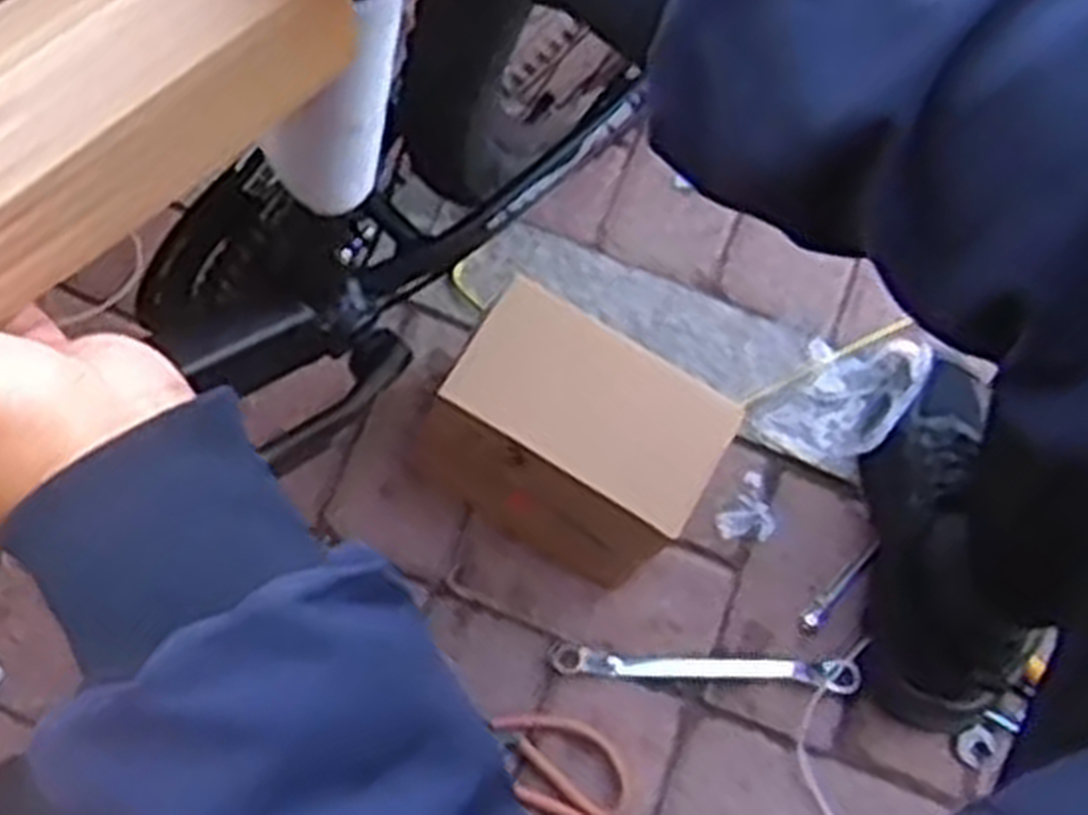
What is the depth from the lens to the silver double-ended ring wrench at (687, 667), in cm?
95.7
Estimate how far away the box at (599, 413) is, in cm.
91.9
